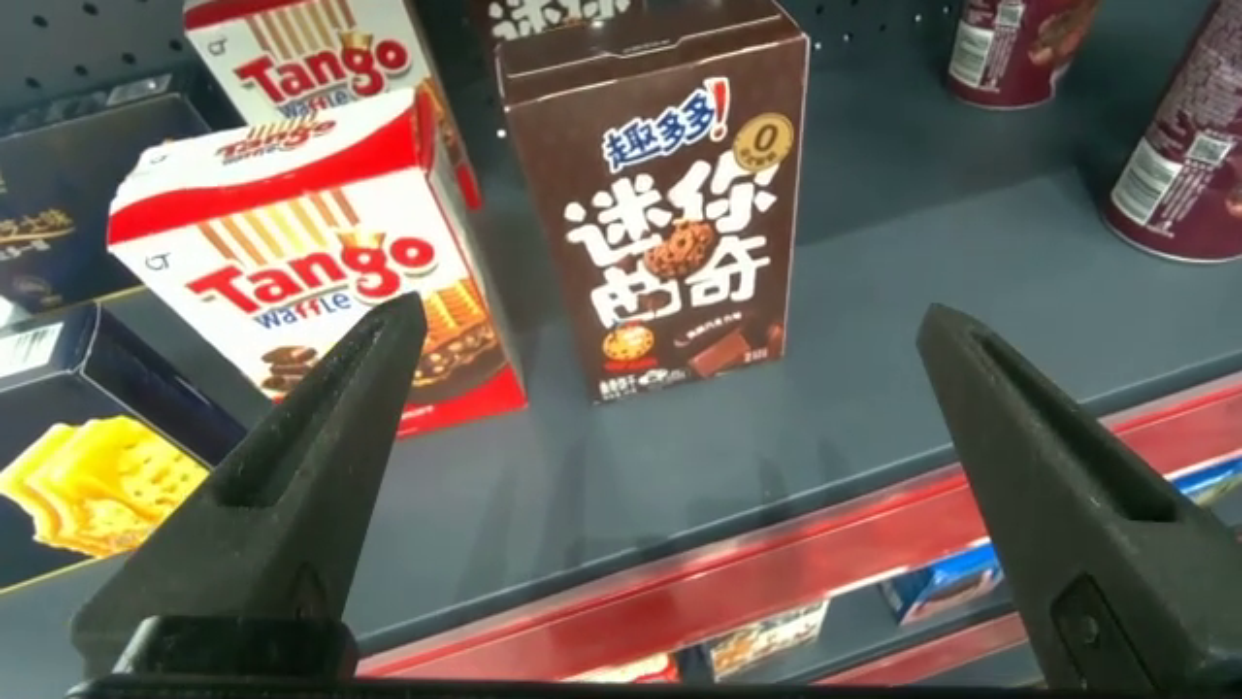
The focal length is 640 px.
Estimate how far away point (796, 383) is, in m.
0.29
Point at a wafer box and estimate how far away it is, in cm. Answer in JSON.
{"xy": [311, 272], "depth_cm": 21.2}
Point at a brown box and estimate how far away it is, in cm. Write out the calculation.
Position in the image: (651, 195)
Edges: (542, 224), (802, 159)
Size in the image = √((802 - 542)² + (224 - 159)²) = 268 px
Real size ≈ 8.9 cm
Distance = focal length × real size / size in the image = 640 × 8.9 / 268 = 21.3 cm
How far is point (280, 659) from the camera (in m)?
0.07
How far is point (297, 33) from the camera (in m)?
0.30
